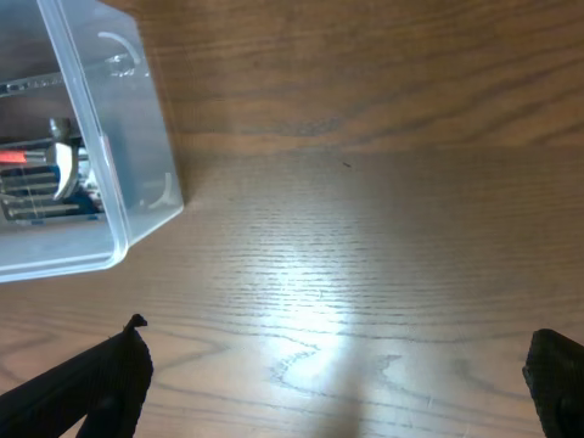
Operator: Looking down the gripper's axis, how far ahead of the tips is the container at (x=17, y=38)? No need to be exact. Reply in plain English.
Robot: About 0.28 m along the axis.
Operator: Which direction, left or right, aligns the end effector with the container? Reply in plain English.
Robot: left
Operator: up or down in the cam view to aim at the container
Reply in plain English.
Robot: Up, in the image.
